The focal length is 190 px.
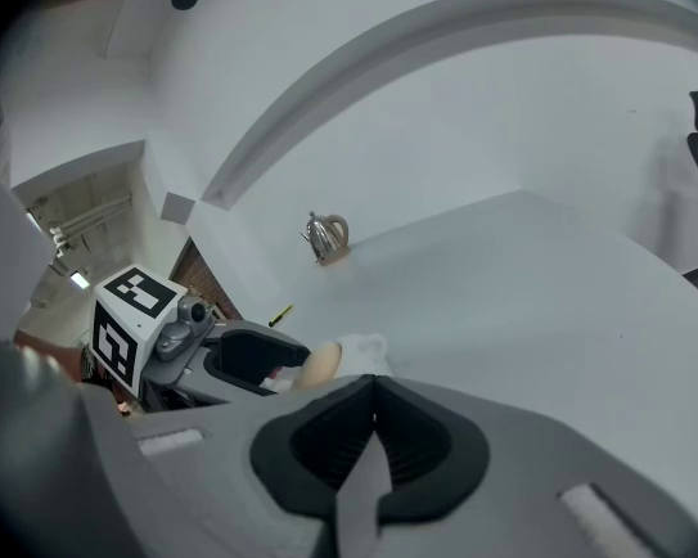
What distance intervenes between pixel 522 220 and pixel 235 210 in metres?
1.488

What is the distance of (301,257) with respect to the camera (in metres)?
1.176

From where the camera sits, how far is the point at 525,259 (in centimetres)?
23.3

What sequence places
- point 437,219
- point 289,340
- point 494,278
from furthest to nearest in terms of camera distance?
point 437,219 > point 494,278 > point 289,340

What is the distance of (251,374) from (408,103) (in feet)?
2.911

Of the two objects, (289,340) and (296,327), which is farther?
(296,327)

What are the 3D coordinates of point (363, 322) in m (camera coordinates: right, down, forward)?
(0.023, 0.071, 0.318)

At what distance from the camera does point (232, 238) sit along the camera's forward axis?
125.5 centimetres

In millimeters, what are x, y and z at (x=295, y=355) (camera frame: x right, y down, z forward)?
(-58, 81, 199)

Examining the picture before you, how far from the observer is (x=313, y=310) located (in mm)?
469

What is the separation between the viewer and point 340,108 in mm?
659

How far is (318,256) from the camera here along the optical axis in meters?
0.863

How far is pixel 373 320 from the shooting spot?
0.308 meters

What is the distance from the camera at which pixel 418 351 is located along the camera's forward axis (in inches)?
8.17

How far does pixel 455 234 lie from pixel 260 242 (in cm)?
119.8

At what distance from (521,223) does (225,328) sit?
0.558m

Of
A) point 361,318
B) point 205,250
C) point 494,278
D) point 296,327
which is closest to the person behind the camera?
point 494,278

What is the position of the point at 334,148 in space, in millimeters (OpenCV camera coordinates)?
(-72, -561, 760)

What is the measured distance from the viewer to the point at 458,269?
1.015ft

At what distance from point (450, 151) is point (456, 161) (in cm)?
4.5

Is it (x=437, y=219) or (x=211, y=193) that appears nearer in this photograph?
(x=437, y=219)

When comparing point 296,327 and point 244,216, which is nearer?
point 296,327

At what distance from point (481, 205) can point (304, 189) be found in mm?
796
